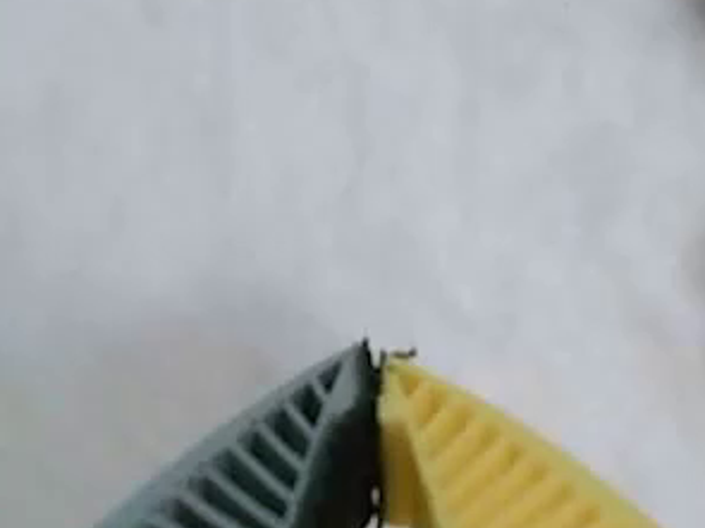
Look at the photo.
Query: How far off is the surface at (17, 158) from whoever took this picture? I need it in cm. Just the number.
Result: 14.8
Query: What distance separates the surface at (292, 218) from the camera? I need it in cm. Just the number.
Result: 14.2
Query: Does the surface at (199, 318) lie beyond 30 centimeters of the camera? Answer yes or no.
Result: no
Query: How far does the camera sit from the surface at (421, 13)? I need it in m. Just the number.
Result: 0.142
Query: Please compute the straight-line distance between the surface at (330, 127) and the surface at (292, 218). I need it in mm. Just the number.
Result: 13
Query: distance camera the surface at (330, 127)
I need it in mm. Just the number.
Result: 143
